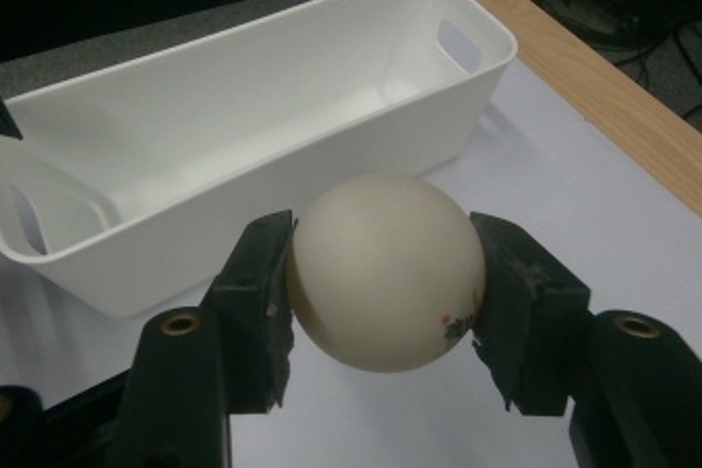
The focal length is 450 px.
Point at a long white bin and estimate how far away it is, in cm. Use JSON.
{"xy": [239, 110], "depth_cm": 29.9}
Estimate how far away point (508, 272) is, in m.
0.070
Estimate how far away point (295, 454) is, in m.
0.232
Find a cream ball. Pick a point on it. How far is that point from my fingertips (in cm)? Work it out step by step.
Where the fingertips would meet: at (370, 251), depth ~ 11.2 cm
Cream ball: at (384, 274), depth ~ 6.9 cm
Ahead = object depth - fingertip depth = 6.9 - 11.2 = -4.3 cm
Right of the fingertips ~ -0.1 cm
Down from the fingertips ~ 0.1 cm
Total distance = sqrt(ahead**2 + right**2 + down**2) = sqrt((-4.3)**2 + (-0.1)**2 + 0.1**2) = 4.3 cm
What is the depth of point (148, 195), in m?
0.305
